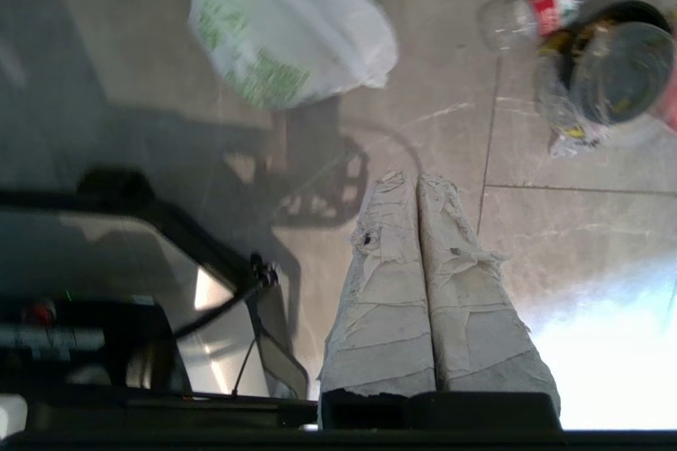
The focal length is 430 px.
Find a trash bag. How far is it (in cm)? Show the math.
Pixel: (292, 27)
Edges: (198, 38), (394, 38)
Size in pixels = 394 − 198 = 196 px
Real size ≈ 22.8 cm
Distance = focal length × real size / size in pixels = 430 × 22.8 / 196 = 50.0 cm
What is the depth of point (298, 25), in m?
0.46
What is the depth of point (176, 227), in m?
0.51
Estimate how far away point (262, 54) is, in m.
0.47
